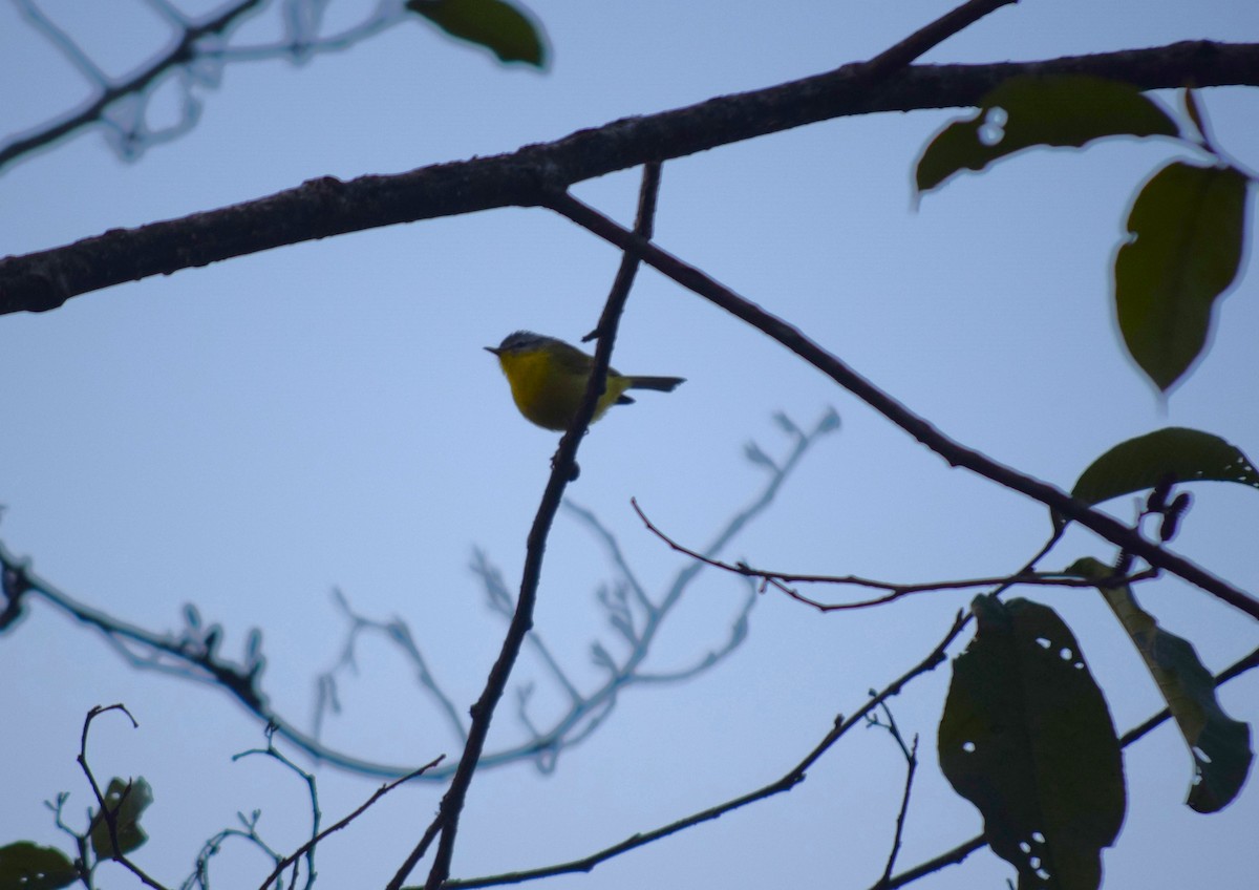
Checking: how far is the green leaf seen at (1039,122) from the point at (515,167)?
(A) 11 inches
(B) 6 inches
A
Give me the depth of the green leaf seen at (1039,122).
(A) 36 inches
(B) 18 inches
A
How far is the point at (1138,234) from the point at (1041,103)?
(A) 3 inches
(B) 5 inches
A
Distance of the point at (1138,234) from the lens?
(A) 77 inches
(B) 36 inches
B
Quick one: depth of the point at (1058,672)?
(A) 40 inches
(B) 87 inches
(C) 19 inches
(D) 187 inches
A
